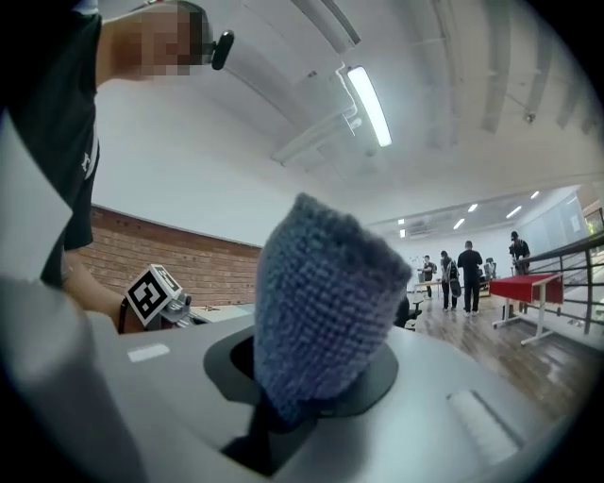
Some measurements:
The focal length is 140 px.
distance from camera to the point at (199, 135)? Answer: 3.7 feet
What distance is the point at (411, 154) from the camera at? Answer: 7.6 feet
i need the depth for the point at (394, 145) Answer: 7.2 feet
